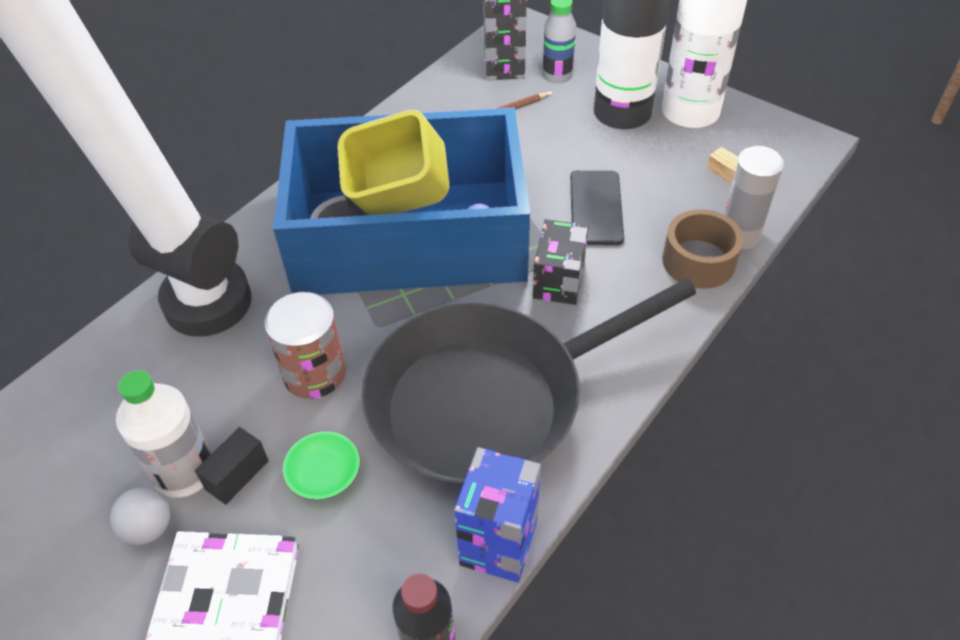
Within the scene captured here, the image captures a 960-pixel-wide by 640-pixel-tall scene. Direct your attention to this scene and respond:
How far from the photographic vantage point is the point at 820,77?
2.416 metres

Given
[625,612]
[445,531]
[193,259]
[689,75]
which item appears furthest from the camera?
[625,612]

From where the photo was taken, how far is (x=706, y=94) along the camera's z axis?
1264mm

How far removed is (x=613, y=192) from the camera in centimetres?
121.3

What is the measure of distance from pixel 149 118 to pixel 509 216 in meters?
1.673

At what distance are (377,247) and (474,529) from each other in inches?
15.46

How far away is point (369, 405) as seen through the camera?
96.3 centimetres

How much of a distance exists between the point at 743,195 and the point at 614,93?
0.937 ft

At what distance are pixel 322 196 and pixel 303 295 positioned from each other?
296 millimetres

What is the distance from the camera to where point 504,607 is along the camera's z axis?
85.9 cm

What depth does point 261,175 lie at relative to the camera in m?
2.209

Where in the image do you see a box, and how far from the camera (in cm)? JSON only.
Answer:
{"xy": [559, 261], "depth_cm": 105.4}

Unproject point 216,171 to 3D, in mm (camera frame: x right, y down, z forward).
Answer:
(-665, -375, 2222)

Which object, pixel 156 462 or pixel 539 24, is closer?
pixel 156 462

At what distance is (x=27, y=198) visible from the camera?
2.173m

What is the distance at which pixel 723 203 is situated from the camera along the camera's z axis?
47.50 inches

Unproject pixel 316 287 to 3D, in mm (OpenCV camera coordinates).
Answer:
(-205, -41, 1106)

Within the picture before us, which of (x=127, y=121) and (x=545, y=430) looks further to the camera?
(x=545, y=430)
